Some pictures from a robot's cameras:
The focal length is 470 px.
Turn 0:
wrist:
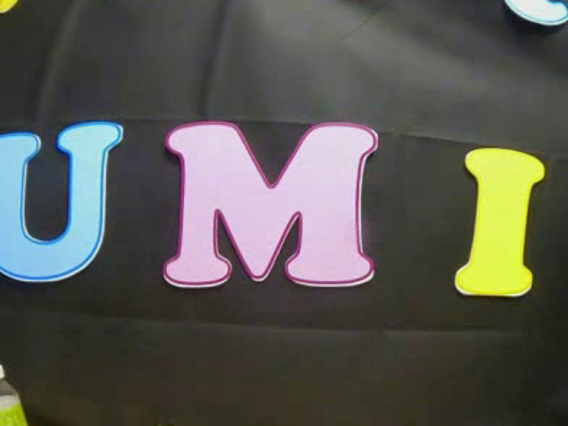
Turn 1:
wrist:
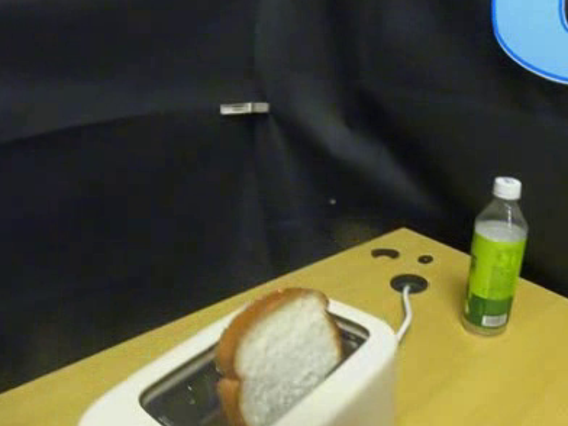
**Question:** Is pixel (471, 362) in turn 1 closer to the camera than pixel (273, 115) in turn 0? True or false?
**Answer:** True

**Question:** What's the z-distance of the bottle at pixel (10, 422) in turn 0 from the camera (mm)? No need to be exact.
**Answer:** Roughly 598 mm

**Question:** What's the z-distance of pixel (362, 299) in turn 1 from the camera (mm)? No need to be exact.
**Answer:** Roughly 634 mm

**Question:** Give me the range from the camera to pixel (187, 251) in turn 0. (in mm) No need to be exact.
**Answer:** Roughly 796 mm

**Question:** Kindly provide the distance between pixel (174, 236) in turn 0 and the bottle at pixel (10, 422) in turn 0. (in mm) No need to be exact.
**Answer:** Roughly 453 mm

